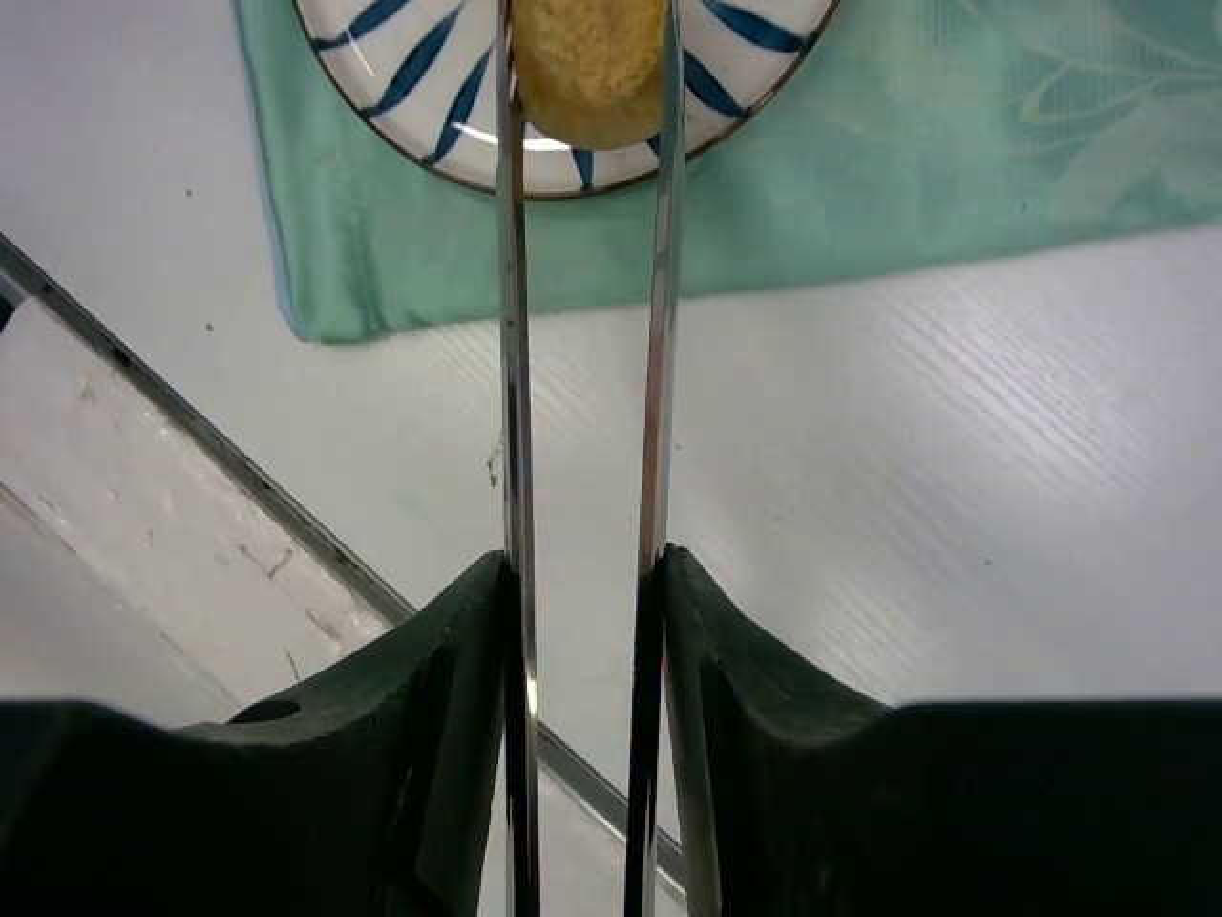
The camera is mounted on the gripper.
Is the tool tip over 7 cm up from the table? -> yes
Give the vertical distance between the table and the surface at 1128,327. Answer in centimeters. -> 0.0
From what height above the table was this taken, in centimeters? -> 27.4
